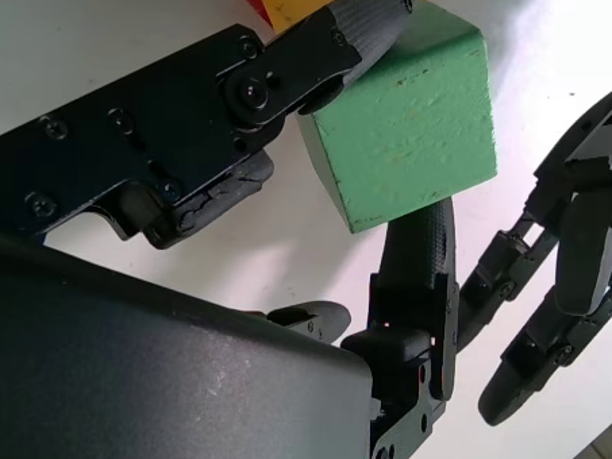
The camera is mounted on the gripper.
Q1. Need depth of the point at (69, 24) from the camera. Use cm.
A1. 24.1 cm

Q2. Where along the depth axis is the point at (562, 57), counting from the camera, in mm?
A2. 325 mm

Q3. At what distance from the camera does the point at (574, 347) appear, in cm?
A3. 25.7 cm

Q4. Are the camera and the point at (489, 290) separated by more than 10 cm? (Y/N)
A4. Y

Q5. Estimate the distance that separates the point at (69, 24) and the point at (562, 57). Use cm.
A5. 28.0 cm

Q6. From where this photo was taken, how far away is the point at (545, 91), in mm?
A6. 336 mm

